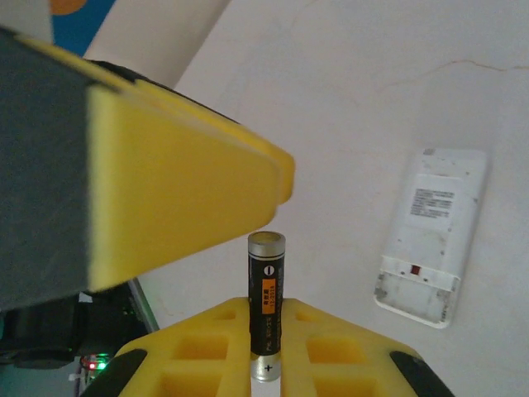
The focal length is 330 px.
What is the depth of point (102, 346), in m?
0.380
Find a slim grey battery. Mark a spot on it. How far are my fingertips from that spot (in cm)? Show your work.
Where the fingertips would meet: at (267, 314), depth ≈ 9.4 cm
Slim grey battery: at (265, 244), depth ≈ 7.8 cm
Ahead = object depth - fingertip depth = 7.8 - 9.4 = -1.6 cm
Right of the fingertips ≈ -0.1 cm
Down from the fingertips ≈ -2.3 cm
Total distance = √(ahead² + right² + down²) = √((-1.6)² + (-0.1)² + (-2.3)²) = 2.8 cm
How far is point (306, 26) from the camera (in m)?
0.405
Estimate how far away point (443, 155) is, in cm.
24.2
